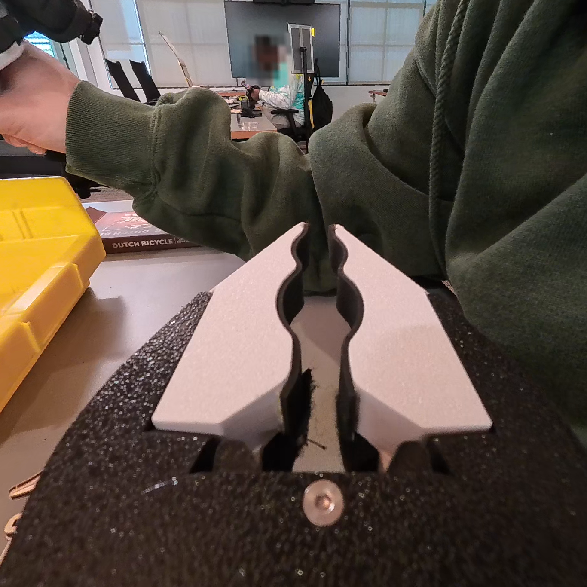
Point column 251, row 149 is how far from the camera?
282 mm

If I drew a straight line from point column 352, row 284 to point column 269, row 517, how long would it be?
62 mm

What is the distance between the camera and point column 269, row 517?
52 mm

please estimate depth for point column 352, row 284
99 mm

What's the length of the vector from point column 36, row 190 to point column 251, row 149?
188 mm

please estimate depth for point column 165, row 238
409 mm

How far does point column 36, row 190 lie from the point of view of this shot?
307 mm

